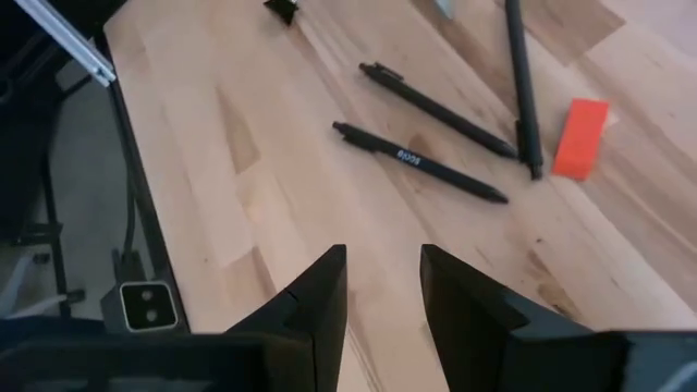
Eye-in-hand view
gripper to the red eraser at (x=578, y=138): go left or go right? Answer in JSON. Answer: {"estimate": "right"}
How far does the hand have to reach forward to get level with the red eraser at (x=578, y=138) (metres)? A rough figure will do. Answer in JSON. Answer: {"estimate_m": 0.11}
